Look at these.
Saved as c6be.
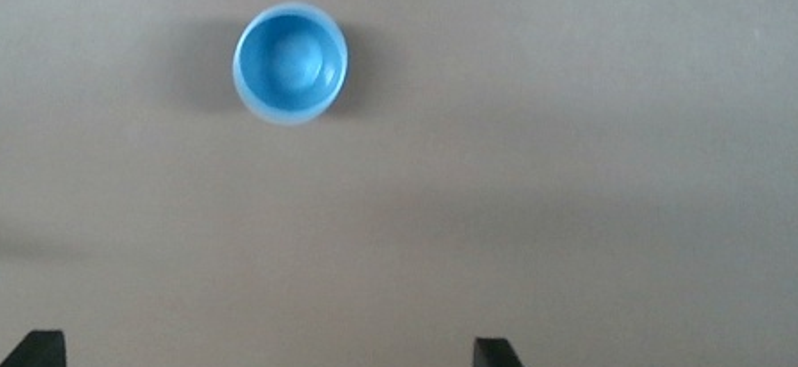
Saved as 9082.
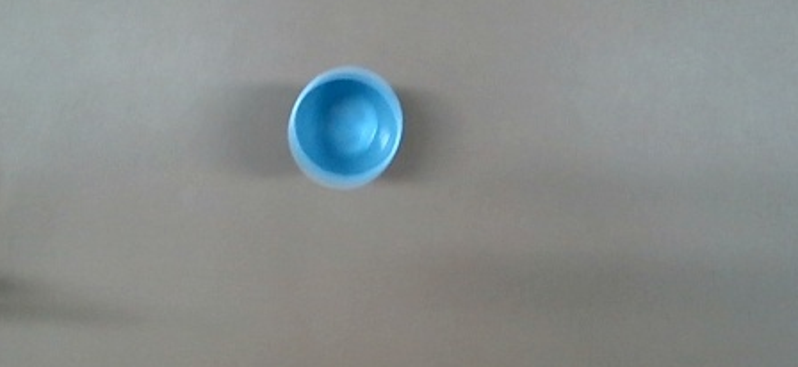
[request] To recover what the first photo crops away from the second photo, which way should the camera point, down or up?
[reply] up
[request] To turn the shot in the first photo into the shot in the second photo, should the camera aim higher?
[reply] yes
